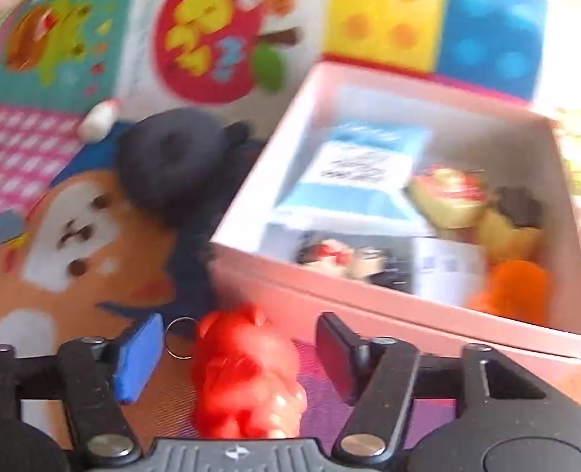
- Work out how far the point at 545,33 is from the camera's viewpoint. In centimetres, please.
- Approximately 29 cm.
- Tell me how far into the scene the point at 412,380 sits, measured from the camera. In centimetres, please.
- Looks like 8 cm.
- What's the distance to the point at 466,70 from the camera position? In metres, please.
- It's about 0.33 m away.
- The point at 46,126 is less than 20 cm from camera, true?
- no
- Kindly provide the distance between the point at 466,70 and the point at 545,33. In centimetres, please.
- approx 9 cm
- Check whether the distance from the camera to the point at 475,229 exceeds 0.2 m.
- yes
